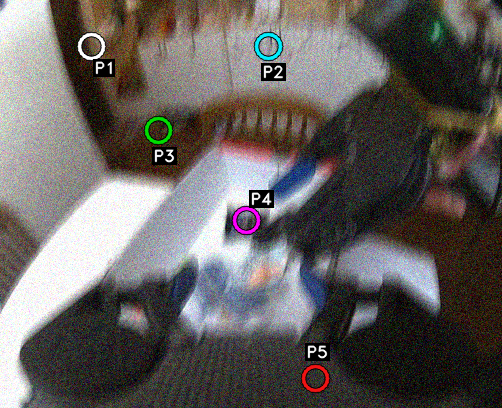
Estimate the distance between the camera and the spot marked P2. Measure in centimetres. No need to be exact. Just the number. 145
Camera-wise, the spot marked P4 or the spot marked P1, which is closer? spot marked P4
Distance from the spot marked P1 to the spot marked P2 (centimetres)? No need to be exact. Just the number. 214
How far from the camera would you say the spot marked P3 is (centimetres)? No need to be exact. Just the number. 239
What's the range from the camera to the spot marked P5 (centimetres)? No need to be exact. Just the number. 4
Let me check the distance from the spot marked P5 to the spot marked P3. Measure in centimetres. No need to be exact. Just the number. 272
